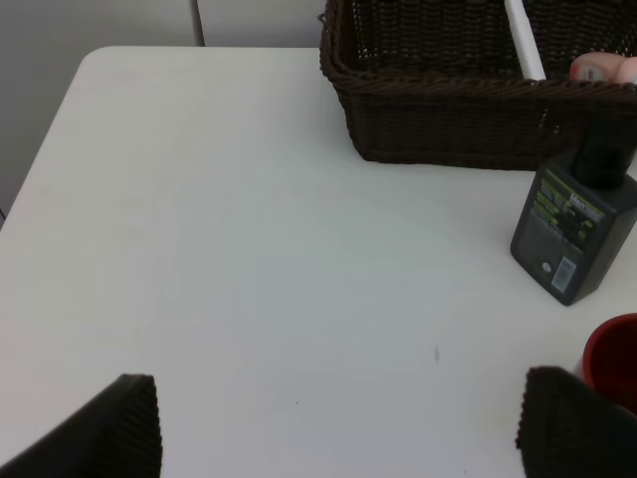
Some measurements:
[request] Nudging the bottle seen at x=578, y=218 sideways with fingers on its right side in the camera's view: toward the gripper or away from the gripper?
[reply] toward the gripper
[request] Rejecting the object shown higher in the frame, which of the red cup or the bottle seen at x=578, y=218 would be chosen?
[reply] the red cup
